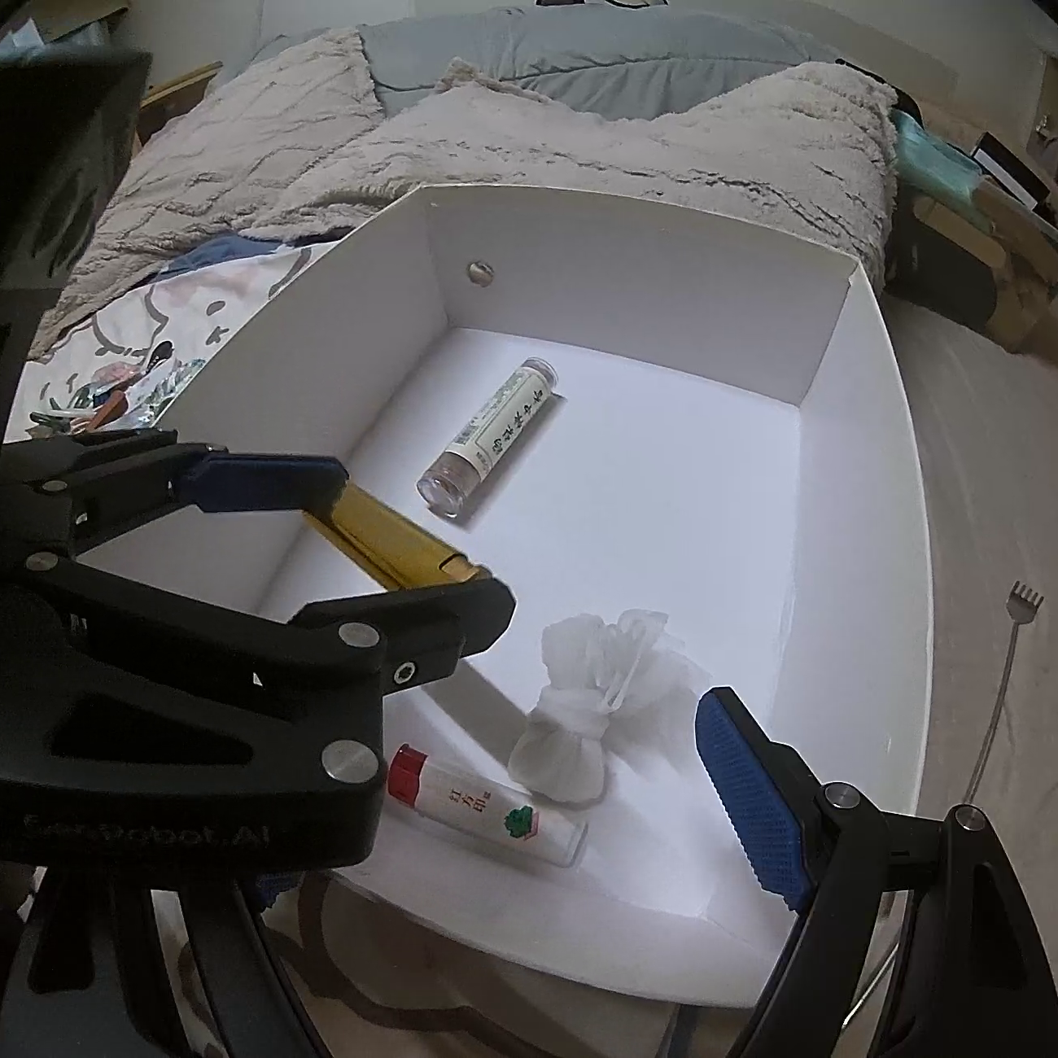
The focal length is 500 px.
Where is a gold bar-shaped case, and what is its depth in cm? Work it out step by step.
Location: (397, 546)
Opposite edges: (375, 579), (411, 522)
Span in the image = √((411 − 375)² + (579 − 522)²) = 67 px
Physical span ≈ 1.9 cm
Distance = focal length × physical span ÷ span in the image = 500 × 1.9 ÷ 67 = 14.2 cm
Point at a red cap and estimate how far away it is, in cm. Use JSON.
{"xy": [406, 776], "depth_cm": 18.5}
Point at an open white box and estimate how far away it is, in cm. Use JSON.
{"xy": [648, 212], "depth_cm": 21.8}
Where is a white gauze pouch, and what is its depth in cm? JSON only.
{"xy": [592, 709], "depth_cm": 17.6}
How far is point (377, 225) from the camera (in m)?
0.222
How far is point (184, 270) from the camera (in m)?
0.443
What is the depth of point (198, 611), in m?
0.065
